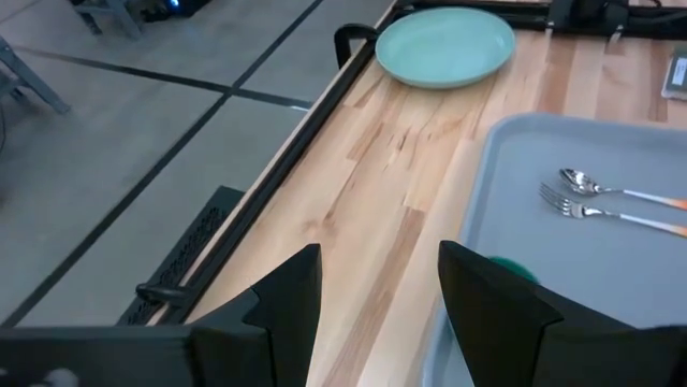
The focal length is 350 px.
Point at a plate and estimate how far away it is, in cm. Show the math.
Location: (444, 46)
Endpoints: (376, 48), (513, 48)
Span in pixels = 513 - 376 = 137 px
Physical span ≈ 25.0 cm
Distance from the camera = focal length × physical span / span in pixels = 350 × 25.0 / 137 = 63.9 cm
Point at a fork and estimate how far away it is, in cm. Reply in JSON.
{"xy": [569, 208], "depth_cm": 43.6}
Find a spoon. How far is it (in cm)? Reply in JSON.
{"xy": [578, 182], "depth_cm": 44.7}
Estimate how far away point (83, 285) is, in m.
1.599
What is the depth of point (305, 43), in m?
2.615
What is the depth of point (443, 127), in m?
0.562
